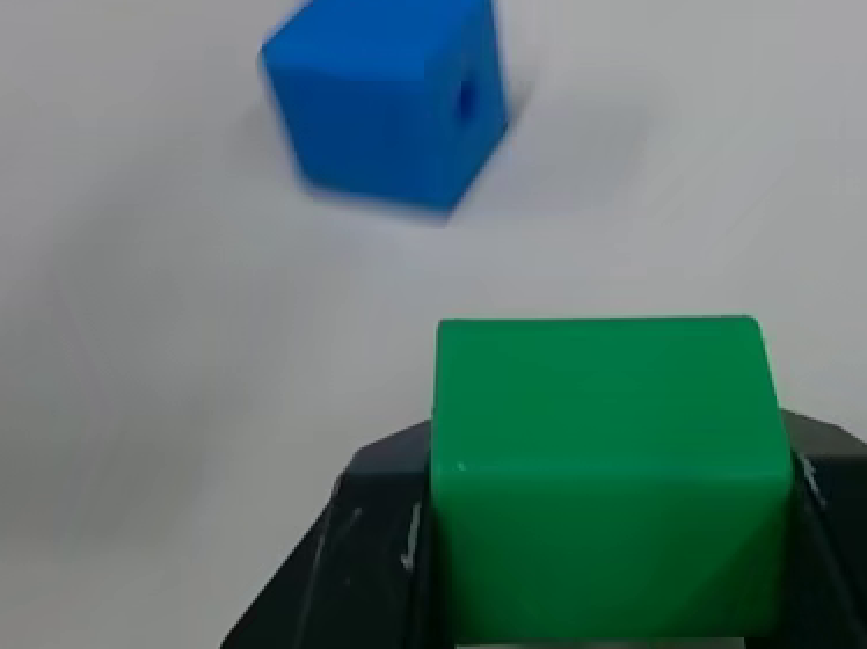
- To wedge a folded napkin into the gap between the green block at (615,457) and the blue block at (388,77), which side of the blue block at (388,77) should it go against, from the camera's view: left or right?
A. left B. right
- B
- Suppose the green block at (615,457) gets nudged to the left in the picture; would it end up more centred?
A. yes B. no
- A
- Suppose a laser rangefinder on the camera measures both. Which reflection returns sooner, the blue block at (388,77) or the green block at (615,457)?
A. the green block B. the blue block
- A
